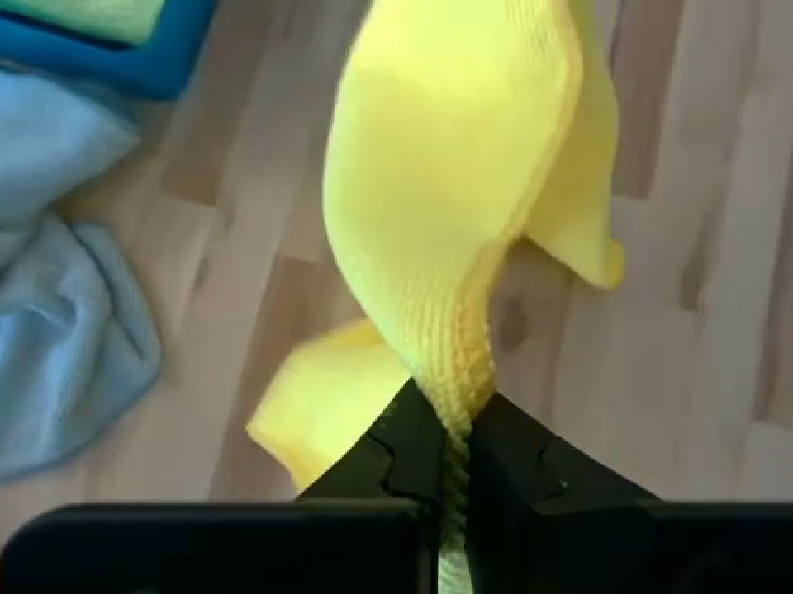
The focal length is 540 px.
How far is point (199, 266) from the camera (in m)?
0.325
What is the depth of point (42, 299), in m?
0.289
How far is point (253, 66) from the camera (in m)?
0.342
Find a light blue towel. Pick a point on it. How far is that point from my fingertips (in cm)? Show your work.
Where the fingertips would meet: at (451, 395), depth ≈ 11.0 cm
Light blue towel: at (14, 344), depth ≈ 29.8 cm
Ahead = object depth − fingertip depth = 29.8 − 11.0 = 18.8 cm
Right of the fingertips ≈ -22.8 cm
Down from the fingertips ≈ 0.5 cm
Total distance = √(ahead² + right² + down²) = √(18.8² + (-22.8)² + 0.5²) = 29.6 cm
